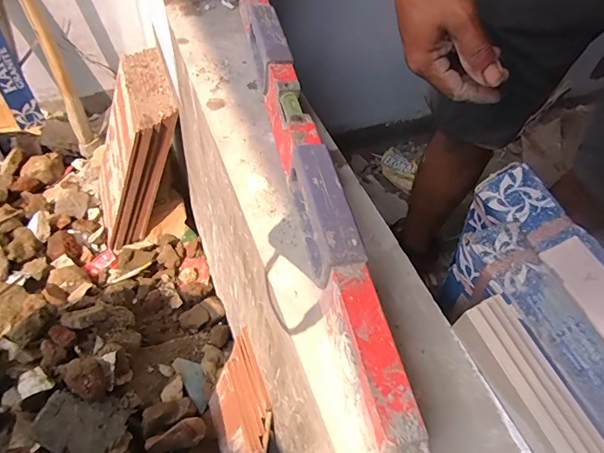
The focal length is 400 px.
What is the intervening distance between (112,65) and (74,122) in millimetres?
241

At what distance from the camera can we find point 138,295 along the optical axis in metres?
0.873

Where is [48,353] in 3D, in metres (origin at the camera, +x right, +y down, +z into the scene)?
(-0.399, 0.200, 0.615)

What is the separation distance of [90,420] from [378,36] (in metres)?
0.917

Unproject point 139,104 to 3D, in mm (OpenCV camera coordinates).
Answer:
(-323, -241, 777)

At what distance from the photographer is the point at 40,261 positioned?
2.867ft

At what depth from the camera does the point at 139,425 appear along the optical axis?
0.645 meters

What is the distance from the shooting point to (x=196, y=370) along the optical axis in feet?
2.422

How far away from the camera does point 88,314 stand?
2.138ft

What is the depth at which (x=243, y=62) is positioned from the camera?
19.24 inches

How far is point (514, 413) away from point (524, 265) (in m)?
0.099

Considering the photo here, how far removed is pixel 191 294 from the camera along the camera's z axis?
893mm

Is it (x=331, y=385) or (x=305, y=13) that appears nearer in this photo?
(x=331, y=385)

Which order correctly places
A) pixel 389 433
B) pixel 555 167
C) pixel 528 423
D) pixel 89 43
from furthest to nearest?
pixel 555 167, pixel 89 43, pixel 528 423, pixel 389 433

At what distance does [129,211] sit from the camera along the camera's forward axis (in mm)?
917

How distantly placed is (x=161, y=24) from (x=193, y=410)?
3.910 feet

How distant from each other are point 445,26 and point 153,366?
67.6cm

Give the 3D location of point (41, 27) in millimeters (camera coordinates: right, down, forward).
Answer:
(-661, -506, 981)

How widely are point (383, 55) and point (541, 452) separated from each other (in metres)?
0.859

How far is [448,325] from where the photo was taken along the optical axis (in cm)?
31.1

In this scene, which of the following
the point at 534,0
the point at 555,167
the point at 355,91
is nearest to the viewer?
the point at 534,0

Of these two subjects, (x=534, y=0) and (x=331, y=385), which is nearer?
(x=331, y=385)

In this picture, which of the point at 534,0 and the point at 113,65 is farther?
the point at 113,65
